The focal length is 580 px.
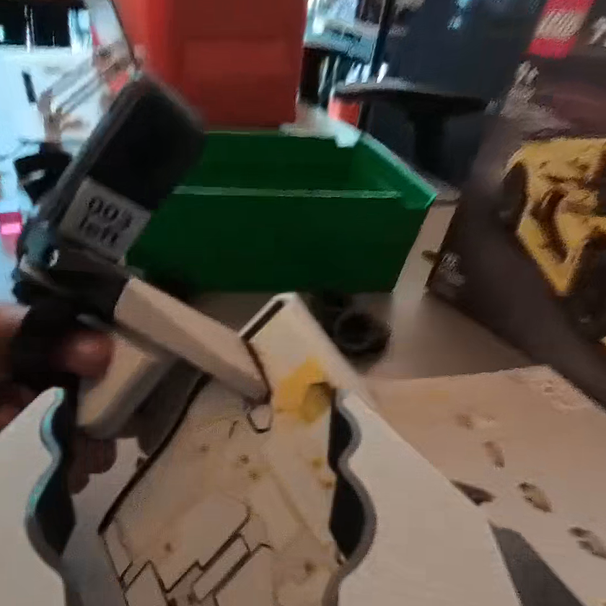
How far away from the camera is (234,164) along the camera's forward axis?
75.0cm

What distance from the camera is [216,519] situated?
17.9cm

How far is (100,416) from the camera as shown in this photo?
0.653 ft

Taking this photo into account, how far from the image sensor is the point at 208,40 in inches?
41.48

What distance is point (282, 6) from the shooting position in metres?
1.101

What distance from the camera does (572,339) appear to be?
544 millimetres

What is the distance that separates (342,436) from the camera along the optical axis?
0.123 meters

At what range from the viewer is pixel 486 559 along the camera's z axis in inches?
3.28
